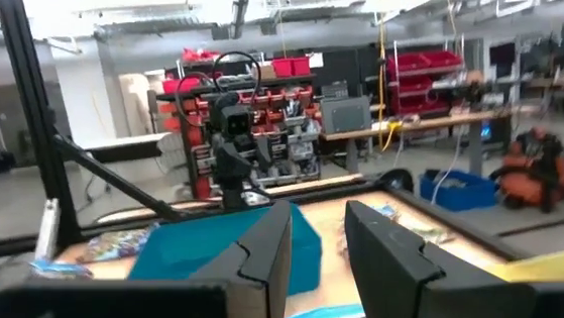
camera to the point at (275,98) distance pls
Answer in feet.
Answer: It's 7.6 feet away.
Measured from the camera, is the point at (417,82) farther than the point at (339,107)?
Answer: Yes
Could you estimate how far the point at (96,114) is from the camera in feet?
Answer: The camera is 15.4 feet from the point at (96,114).
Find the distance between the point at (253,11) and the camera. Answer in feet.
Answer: Roughly 15.4 feet.
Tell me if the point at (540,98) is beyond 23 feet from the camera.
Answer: No
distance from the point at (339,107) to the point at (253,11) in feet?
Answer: ~9.9 feet
